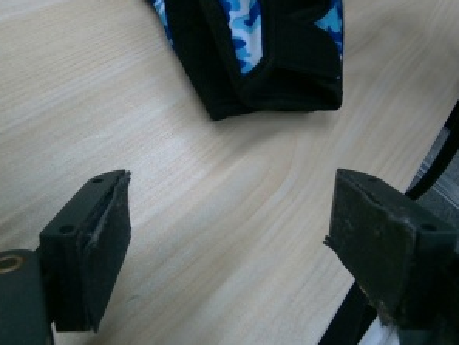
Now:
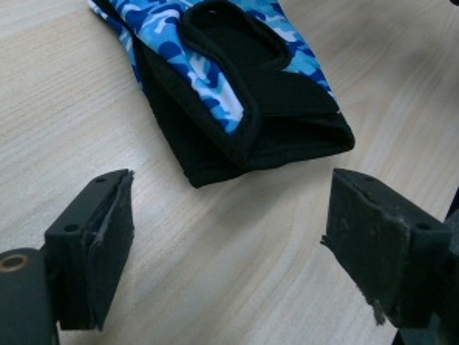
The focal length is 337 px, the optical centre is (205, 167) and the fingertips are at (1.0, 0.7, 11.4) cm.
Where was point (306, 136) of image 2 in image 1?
[304, 91]
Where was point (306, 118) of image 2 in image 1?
[309, 76]
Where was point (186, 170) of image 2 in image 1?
[207, 106]
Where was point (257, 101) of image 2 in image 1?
[276, 50]
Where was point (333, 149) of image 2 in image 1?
[320, 105]
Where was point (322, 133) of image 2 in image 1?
[315, 91]
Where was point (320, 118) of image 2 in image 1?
[321, 79]
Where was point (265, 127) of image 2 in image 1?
[272, 75]
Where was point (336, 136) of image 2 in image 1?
[325, 96]
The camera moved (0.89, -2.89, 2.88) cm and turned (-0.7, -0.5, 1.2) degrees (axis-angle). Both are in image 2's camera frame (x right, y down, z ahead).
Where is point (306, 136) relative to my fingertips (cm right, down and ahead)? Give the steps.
Match in image 1: (304, 91)
Lens distortion: small
With the camera's turn undone = (304, 91) rotated by (0.7, 0.5, -1.2) degrees = (306, 84)
Parallax in y = 84 - 136 = -52 px
Pixels from centre = 84 - 167 = -83 px
Depth = (focal length * move down - pixels from centre * move ahead) / parallax = (337 * (-2.89) - (-83) * 2.88) / (-52) = (-973.93 - (-239.04)) / (-52) = -734.89 / (-52) = 14.1 cm
Right of the camera = (x - centre x) * depth / focal length = (306 - 205) * 14.1 / 337 = 4.2 cm
Down from the camera = (y - centre y) * depth / focal length = (136 - 167) * 14.1 / 337 = -1.3 cm
Offset = (right, down, depth) - fingertips = (4.2, -1.3, 14.1) - (1.0, 0.7, 11.4) = (3.2, -2.0, 2.7) cm
Is that point where the fingertips would close? no
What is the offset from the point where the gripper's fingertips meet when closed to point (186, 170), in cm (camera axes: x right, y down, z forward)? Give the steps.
Match in image 1: (207, 106)
Lens distortion: small
With the camera's turn undone = (207, 106) rotated by (0.7, 0.5, -1.2) degrees = (209, 102)
Parallax in y = 102 - 170 = -68 px
Pixels from centre = 102 - 167 = -65 px
Depth = (focal length * move down - pixels from centre * move ahead) / parallax = (337 * (-2.89) - (-65) * 2.88) / (-68) = (-973.93 - (-187.2)) / (-68) = -786.73 / (-68) = 11.6 cm
Right of the camera = (x - centre x) * depth / focal length = (186 - 205) * 11.6 / 337 = -0.7 cm
Down from the camera = (y - centre y) * depth / focal length = (170 - 167) * 11.6 / 337 = 0.1 cm
Offset = (right, down, depth) - fingertips = (-0.7, 0.1, 11.6) - (1.0, 0.7, 11.4) = (-1.7, -0.6, 0.2) cm
Is that point where the fingertips would close? yes
